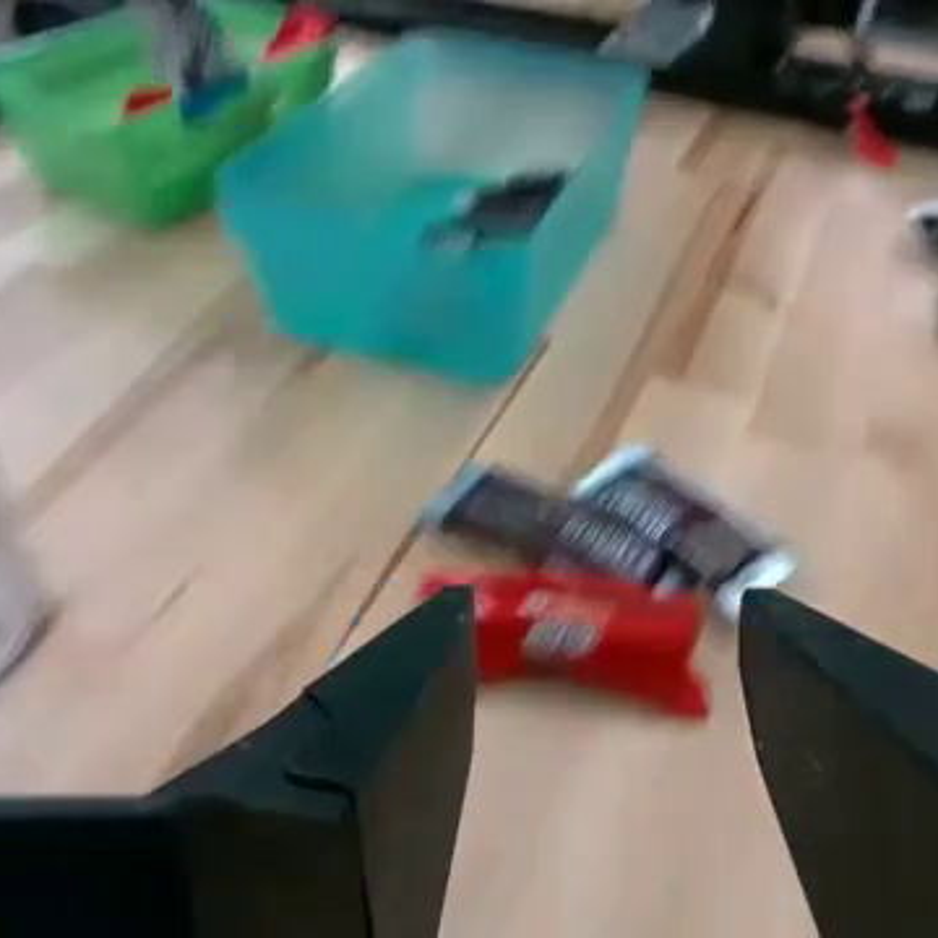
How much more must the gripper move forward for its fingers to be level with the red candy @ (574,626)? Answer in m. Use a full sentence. The red candy @ (574,626) lies ahead of the gripper tips, along the gripper axis, by 0.107 m.
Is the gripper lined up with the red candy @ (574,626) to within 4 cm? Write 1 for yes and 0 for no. 0
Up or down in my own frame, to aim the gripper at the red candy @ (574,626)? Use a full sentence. To aim directly at the red candy @ (574,626), the end effector must shift, in its own frame, down.
